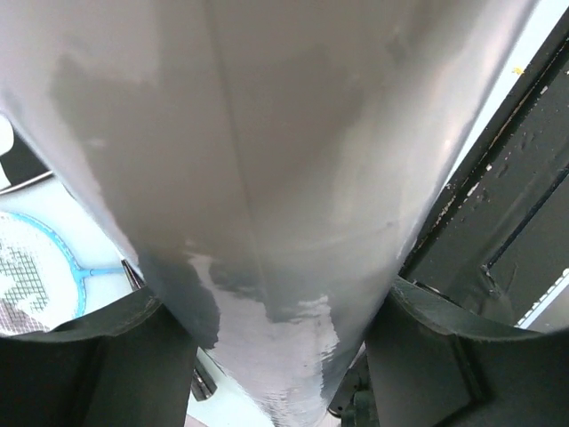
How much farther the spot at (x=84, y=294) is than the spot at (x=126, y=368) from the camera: 15.8 in.
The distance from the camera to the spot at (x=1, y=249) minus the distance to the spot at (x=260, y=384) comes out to 14.0 in.
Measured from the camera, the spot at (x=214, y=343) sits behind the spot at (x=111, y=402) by 1.2 in.
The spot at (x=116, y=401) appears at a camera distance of 2.7 in.
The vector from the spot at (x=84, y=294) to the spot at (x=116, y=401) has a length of 18.8 in.
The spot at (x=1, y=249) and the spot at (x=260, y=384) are 20.8 in apart.
